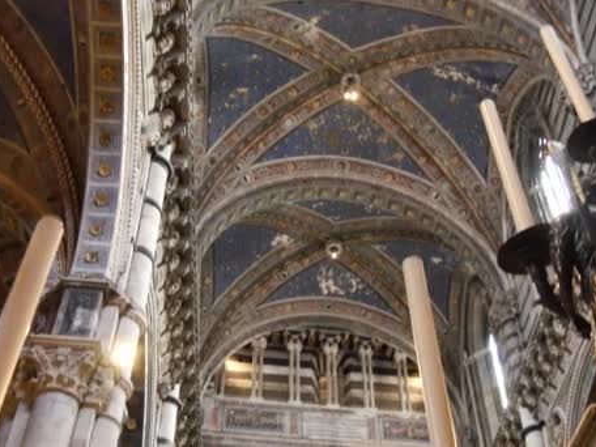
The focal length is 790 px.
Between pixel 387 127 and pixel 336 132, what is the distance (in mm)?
883

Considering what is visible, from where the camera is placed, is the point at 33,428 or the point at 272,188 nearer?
the point at 33,428

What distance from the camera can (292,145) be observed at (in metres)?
13.5

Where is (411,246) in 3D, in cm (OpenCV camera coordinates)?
(217, 44, 1518)

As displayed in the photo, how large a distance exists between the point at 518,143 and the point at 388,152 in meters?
2.29

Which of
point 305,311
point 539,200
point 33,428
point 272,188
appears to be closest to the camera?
point 33,428

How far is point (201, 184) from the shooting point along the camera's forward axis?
1255cm

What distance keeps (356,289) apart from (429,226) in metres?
3.04

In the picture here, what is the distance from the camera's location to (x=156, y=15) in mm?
7334

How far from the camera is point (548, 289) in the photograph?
276 centimetres

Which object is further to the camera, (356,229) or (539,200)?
(356,229)

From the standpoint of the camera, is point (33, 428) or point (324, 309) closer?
point (33, 428)

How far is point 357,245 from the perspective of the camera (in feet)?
50.8

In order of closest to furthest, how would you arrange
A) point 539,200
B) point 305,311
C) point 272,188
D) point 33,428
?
point 33,428, point 539,200, point 272,188, point 305,311

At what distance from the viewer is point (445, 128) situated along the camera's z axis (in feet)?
43.4

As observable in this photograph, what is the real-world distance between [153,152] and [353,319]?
974cm

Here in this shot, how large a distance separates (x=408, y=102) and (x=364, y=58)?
1.08 metres

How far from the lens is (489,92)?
494 inches

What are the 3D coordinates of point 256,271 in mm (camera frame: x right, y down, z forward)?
(-801, 928, 15418)

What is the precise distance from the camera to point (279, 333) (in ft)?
54.9

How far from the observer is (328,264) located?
626 inches

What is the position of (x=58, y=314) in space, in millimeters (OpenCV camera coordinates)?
(-1735, 657, 5750)

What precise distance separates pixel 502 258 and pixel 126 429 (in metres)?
5.87
